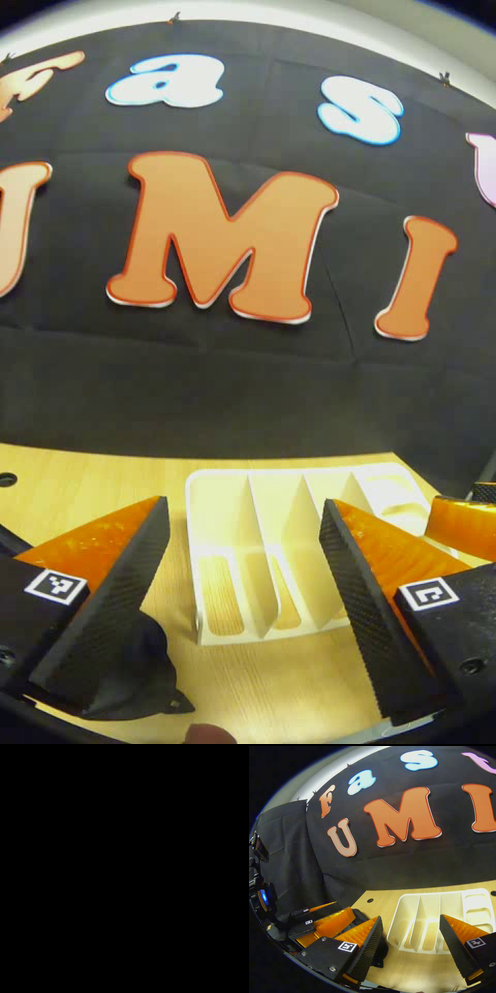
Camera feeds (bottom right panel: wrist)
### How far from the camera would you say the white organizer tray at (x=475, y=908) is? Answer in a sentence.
From where the picture was taken, the white organizer tray at (x=475, y=908) is about 19.8 centimeters away.

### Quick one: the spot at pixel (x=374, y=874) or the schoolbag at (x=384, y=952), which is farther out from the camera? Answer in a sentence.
Depth comparison of the schoolbag at (x=384, y=952) and the spot at pixel (x=374, y=874): the farther is the spot at pixel (x=374, y=874).

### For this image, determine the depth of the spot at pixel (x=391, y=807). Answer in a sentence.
In this image, the depth of the spot at pixel (x=391, y=807) is roughly 47.5 centimeters.

